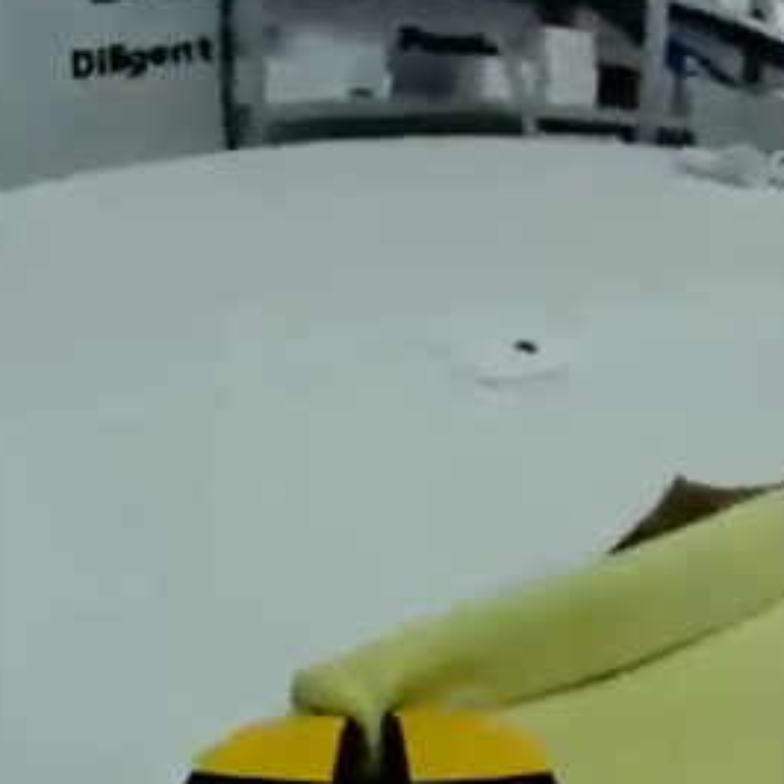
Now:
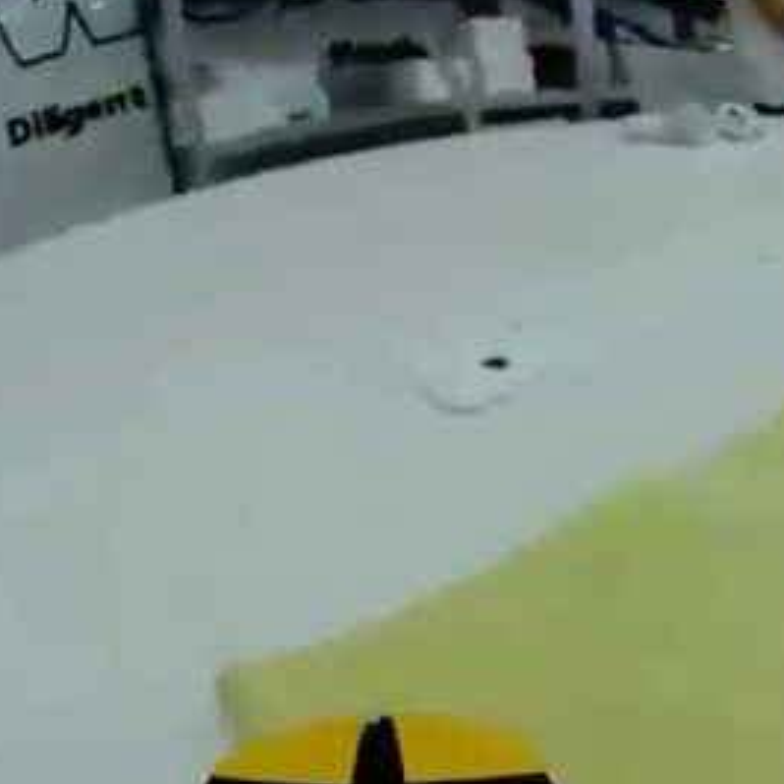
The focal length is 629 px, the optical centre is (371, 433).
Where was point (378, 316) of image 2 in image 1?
[423, 291]
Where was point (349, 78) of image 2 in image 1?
[415, 63]
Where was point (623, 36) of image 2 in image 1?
[691, 68]
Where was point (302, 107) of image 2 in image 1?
[365, 84]
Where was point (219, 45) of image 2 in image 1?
[294, 11]
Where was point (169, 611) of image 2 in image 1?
[206, 513]
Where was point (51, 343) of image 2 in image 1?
[106, 267]
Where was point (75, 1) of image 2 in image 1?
out of view
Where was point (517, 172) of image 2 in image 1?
[568, 182]
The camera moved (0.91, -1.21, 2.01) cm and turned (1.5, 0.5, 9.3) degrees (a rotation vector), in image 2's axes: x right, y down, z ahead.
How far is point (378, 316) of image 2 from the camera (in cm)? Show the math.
Same point in image 1: (423, 291)
Lens distortion: small
Without the rotation = (423, 291) rotated by (-1.5, -0.5, -9.3) degrees = (395, 302)
Shift in x = 395 - 378 = 17 px
Pixels from centre = 395 - 371 = 24 px
Depth = (focal length * move right - pixels from centre * move ahead) / shift = (629 * 0.91 - 24 * 2.01) / 17 = (572.39 - 48.24) / 17 = 524.15 / 17 = 30.8 cm
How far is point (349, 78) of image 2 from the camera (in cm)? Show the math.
Same point in image 1: (415, 63)
Lens distortion: too large to triangulate
Depth by eye: about 226.2 cm
